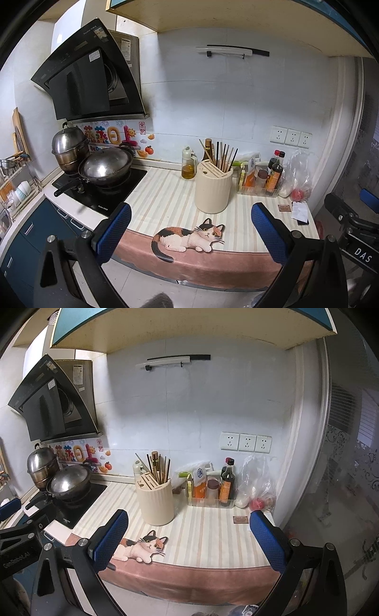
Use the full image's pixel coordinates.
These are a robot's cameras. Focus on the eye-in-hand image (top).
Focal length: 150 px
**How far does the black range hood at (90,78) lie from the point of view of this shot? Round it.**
19in or so.

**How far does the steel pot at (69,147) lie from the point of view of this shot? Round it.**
26in or so.

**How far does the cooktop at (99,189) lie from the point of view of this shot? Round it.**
28in or so.

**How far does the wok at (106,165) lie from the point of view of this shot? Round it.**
27in or so.

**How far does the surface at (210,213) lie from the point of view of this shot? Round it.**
24in or so.

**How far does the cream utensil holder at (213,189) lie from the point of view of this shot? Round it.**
21in or so.

